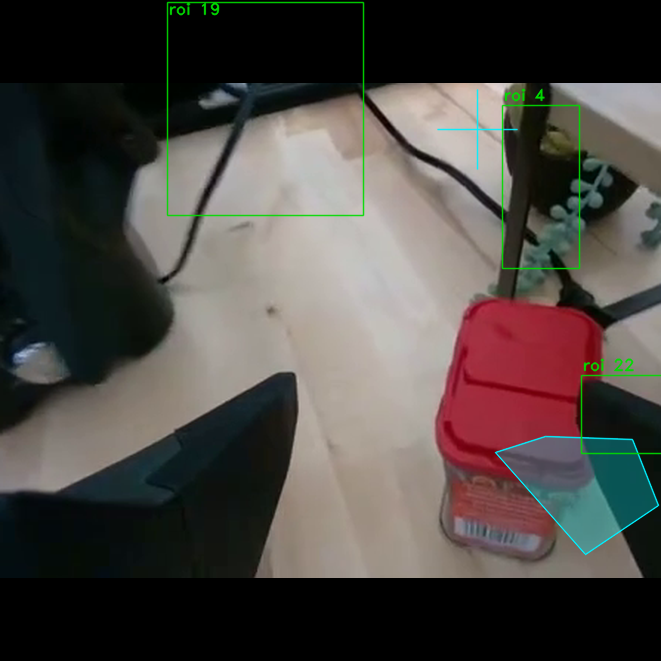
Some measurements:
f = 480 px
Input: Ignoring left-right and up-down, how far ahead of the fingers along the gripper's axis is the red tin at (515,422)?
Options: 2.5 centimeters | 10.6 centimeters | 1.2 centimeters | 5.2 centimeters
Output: 2.5 centimeters
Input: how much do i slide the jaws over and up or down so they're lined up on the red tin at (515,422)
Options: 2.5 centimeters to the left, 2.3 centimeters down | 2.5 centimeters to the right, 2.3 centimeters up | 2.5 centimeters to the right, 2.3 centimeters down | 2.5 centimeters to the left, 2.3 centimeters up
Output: 2.5 centimeters to the right, 2.3 centimeters down
